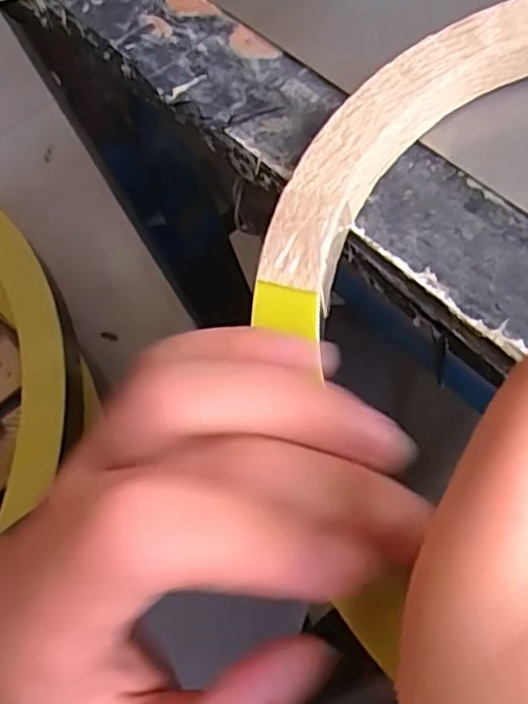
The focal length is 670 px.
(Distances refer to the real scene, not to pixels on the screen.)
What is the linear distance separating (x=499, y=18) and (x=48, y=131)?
1037mm

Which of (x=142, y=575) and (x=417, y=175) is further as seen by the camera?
(x=417, y=175)

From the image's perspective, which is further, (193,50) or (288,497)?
(193,50)

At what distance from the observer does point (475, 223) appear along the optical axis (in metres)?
0.193

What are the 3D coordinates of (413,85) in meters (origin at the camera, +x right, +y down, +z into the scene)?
(0.045, -0.081, 0.195)

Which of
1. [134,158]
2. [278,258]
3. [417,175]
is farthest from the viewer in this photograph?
[134,158]

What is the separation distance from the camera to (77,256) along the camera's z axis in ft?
4.531

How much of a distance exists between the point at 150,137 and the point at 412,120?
0.994ft

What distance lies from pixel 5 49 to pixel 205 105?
0.929m

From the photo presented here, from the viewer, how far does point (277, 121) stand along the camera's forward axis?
22.1cm

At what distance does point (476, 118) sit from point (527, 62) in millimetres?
23

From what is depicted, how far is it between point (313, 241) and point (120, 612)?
0.327ft

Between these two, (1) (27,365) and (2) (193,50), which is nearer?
(2) (193,50)

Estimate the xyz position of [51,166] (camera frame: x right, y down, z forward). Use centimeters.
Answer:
(-36.3, -32.3, 119.1)

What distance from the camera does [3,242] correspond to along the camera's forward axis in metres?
0.901

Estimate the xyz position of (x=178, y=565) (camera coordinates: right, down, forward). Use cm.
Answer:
(-1.4, 3.6, 12.1)

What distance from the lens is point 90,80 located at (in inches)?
16.03

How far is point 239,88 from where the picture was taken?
0.747 feet

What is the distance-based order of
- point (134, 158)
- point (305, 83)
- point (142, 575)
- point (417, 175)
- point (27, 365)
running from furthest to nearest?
1. point (27, 365)
2. point (134, 158)
3. point (305, 83)
4. point (417, 175)
5. point (142, 575)

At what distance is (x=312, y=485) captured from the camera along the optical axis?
135mm

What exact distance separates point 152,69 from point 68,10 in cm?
5.1

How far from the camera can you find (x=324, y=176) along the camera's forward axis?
0.189 m

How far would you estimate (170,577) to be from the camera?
0.401 feet
